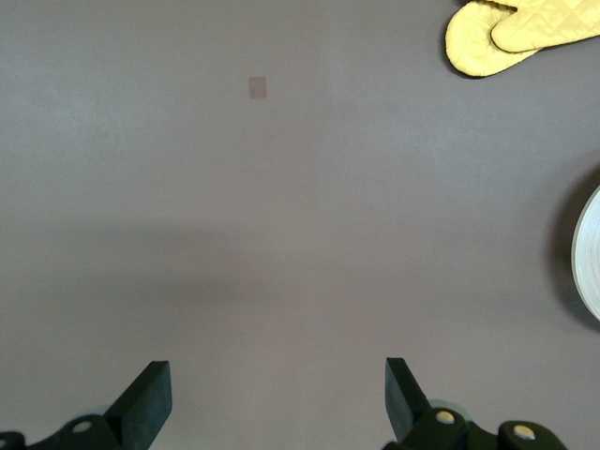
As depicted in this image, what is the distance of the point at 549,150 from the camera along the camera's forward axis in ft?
1.738

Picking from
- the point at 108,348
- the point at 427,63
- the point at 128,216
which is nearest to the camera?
the point at 427,63

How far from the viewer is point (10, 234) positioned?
0.560m

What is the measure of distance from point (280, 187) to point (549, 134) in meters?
0.402

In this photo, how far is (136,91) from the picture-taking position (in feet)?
1.721

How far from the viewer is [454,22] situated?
49.2 cm

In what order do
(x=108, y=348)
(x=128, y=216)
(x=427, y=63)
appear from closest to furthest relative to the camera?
(x=427, y=63), (x=128, y=216), (x=108, y=348)

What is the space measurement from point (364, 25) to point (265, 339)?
49.2 centimetres

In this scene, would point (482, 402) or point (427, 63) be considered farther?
point (482, 402)

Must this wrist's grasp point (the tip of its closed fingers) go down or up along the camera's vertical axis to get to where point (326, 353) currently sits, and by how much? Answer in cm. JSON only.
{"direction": "down", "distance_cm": 13.9}

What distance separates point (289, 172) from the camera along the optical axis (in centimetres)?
53.9

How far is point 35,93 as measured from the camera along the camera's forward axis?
0.527 metres

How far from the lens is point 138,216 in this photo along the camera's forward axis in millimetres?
553

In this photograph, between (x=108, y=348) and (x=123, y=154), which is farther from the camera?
(x=108, y=348)

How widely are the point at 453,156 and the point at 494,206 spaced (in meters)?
0.101

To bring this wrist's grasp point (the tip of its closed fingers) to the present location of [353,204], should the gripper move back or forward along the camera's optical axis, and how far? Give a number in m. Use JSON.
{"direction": "forward", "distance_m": 0.382}

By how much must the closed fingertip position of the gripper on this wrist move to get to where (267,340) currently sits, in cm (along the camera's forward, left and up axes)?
(41.9, 4.6, -11.7)

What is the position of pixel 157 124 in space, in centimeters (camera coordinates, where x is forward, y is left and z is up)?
(53.1, 21.3, 15.4)

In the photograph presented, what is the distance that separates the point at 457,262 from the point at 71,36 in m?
0.656

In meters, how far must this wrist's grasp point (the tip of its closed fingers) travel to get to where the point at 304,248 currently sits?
0.395

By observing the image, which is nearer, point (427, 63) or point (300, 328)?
point (427, 63)

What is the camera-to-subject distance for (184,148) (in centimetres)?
53.6

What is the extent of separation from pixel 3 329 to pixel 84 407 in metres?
0.183

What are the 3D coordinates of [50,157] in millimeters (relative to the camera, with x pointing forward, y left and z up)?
(541, 380, 107)

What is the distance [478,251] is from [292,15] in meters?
0.443

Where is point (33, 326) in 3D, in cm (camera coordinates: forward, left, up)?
(58.4, 43.8, -15.8)

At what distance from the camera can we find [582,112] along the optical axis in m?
0.521
